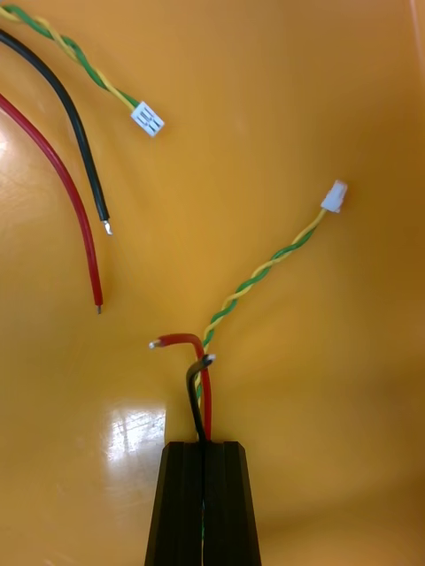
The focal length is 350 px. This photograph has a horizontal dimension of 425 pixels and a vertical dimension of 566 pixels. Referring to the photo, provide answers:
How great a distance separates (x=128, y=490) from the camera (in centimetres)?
10.7

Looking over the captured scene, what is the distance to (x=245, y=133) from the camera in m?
0.07

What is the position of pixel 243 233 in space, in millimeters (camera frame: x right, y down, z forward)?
(9, -11, 82)

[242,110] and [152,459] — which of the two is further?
[152,459]

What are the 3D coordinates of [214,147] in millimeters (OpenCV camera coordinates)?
(2, -29, 75)

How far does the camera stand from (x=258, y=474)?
0.11 m

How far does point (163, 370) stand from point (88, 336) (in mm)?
21

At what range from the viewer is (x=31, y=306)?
0.09 metres

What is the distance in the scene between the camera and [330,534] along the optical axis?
0.382ft

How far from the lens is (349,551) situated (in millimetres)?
119

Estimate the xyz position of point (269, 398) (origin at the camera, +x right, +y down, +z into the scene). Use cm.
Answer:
(1.8, 3.2, 9.7)

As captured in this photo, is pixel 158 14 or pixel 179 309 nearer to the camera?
pixel 158 14

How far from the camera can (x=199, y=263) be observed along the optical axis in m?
0.08

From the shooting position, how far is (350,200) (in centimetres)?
8.0

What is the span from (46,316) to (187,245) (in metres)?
0.04

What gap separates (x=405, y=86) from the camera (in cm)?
7.2

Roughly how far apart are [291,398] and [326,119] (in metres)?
0.07

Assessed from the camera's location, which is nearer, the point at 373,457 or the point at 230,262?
the point at 230,262

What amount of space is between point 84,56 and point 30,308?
0.188ft

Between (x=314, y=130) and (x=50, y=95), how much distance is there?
0.06 m

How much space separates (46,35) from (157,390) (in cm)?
8.2
